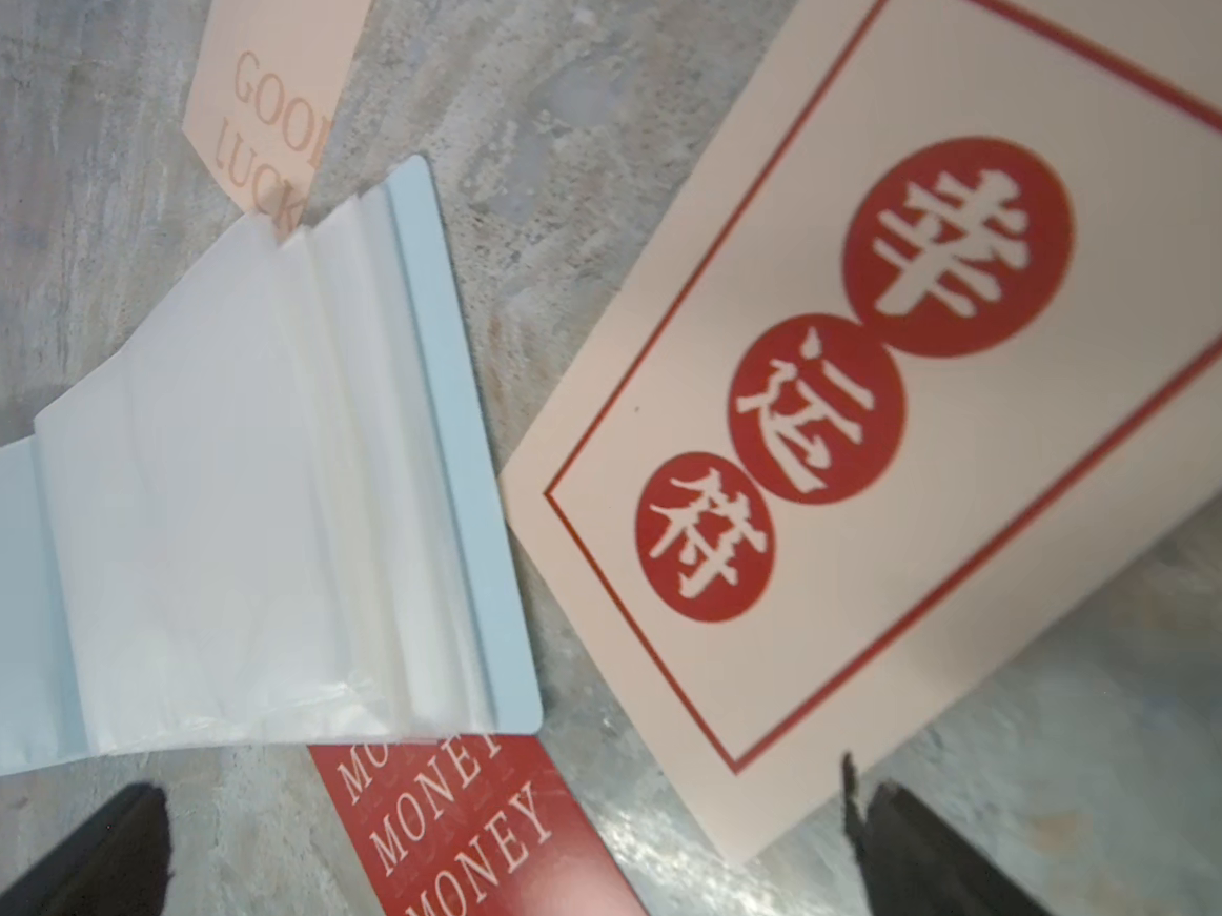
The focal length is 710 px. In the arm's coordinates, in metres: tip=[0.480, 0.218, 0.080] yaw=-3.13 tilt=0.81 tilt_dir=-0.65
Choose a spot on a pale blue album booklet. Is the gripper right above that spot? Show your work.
Pale blue album booklet: pixel (224, 561)
Where the gripper would land: (732, 685)
Offset right in the picture: about -0.192 m
Offset up in the picture: about 0.001 m
Picture right, in the arm's axes = (cos(yaw), sin(yaw)) = (cos(-3.13), sin(-3.13)) = (-1.000, -0.012)
Picture up, in the arm's axes = (-sin(yaw), cos(yaw)) = (0.012, -1.000)
Move = offset right * picture right + offset up * picture up = -0.192 * (-1.000, -0.012) + 0.001 * (0.012, -1.000) = (0.192, 0.001) m
Target = tip + move = (0.480, 0.218) + (0.192, 0.001) = (0.672, 0.219) m
Distance to move = sqrt(0.192^2 + 0.001^2) = 0.192 m
Lined up (within 0.02 m)? 0.192 >= 0.02, so no
